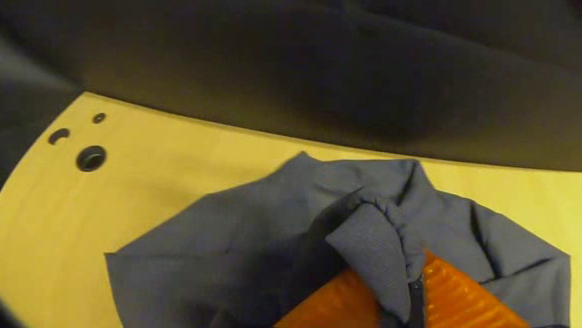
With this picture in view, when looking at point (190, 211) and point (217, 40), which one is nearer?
point (217, 40)

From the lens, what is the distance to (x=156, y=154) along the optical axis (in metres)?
0.452

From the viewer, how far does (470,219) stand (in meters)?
0.364

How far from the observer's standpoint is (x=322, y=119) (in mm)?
380

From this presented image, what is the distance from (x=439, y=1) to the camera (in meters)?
0.192

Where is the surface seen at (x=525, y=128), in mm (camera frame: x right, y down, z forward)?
(276, -41, 307)

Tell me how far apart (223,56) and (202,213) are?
7.97 inches

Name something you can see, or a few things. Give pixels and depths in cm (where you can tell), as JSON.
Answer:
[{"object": "shirt", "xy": [234, 254], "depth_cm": 34.5}, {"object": "sleeve", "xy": [376, 242]}]

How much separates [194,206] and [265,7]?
0.877 ft

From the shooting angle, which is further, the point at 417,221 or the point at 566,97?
the point at 417,221

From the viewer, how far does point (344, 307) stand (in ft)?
0.341

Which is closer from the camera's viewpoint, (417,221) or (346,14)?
(346,14)

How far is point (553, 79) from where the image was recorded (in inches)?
8.83

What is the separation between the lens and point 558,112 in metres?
0.263

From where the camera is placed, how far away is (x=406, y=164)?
1.373 ft

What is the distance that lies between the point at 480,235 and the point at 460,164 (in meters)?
0.140

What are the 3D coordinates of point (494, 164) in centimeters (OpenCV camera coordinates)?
(29.6, 1.0, 40.7)

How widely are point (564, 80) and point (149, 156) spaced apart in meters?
0.536
